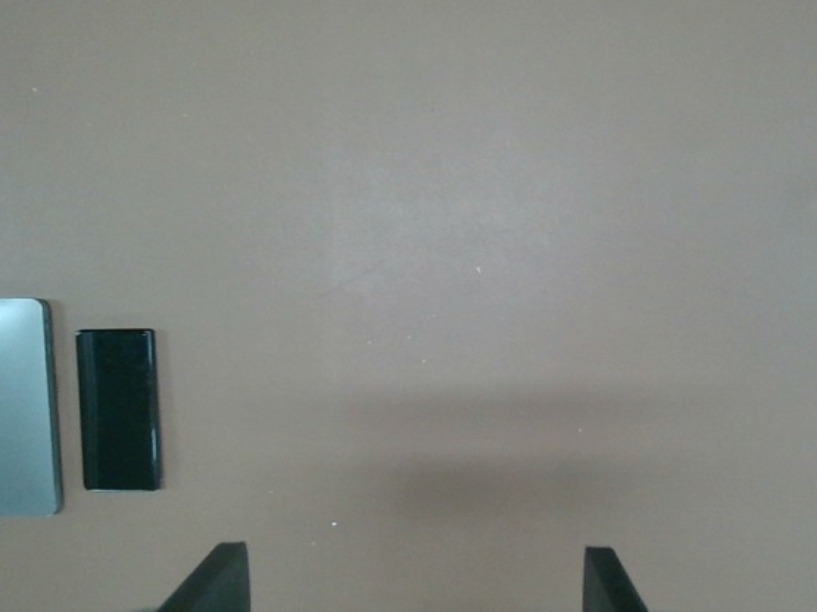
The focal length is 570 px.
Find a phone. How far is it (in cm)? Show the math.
Pixel: (118, 409)
Endpoints: (114, 329), (123, 490)
Size in the image = sqrt((123 - 114)^2 + (490 - 329)^2) = 161 px
Real size: about 15.6 cm
Distance = focal length * real size / size in the image = 570 * 15.6 / 161 = 55.2 cm
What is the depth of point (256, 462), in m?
0.56
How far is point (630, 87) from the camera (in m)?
0.52
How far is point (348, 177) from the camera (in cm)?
52.9
